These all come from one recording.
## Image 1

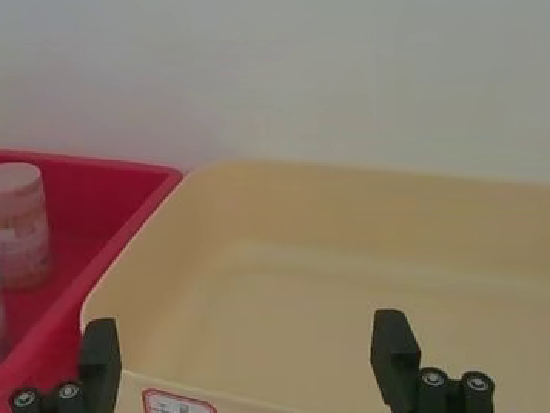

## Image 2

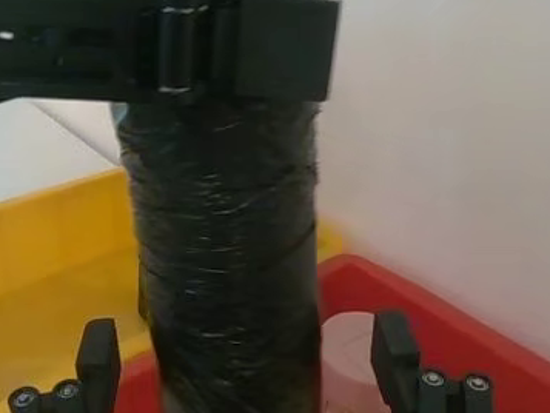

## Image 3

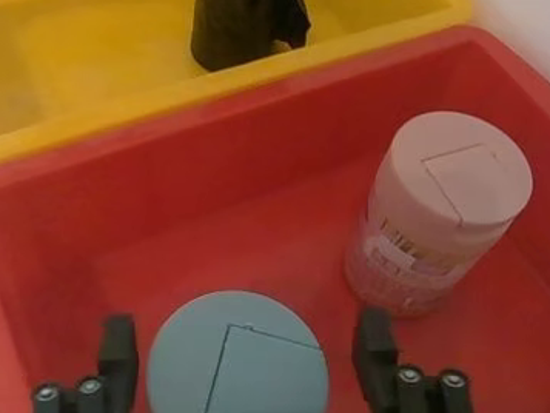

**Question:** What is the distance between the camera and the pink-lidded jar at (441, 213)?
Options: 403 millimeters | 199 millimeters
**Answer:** 199 millimeters

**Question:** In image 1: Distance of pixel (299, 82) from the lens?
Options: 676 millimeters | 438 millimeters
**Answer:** 438 millimeters

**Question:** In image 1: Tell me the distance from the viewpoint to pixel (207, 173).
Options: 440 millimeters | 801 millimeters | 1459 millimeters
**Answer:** 440 millimeters

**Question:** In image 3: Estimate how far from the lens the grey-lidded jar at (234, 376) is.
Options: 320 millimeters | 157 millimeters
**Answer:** 157 millimeters

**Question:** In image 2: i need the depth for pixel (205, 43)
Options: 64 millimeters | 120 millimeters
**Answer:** 120 millimeters

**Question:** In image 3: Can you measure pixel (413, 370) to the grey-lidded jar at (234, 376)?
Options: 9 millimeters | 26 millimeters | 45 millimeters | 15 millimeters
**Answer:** 45 millimeters

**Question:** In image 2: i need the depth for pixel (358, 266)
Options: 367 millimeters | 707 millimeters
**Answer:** 367 millimeters

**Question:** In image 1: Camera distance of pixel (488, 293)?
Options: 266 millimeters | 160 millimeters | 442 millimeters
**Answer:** 442 millimeters

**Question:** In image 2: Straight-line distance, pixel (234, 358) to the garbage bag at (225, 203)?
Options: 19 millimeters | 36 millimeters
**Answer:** 36 millimeters

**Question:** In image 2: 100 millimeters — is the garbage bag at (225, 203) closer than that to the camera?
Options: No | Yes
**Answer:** No

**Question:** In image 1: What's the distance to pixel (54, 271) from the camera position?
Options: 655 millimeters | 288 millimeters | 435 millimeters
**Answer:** 435 millimeters

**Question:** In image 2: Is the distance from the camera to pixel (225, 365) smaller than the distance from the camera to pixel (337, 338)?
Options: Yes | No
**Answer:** Yes

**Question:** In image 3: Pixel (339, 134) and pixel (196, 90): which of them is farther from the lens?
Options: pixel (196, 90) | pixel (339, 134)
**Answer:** pixel (339, 134)

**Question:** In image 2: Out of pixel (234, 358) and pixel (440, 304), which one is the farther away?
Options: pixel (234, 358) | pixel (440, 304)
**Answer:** pixel (440, 304)

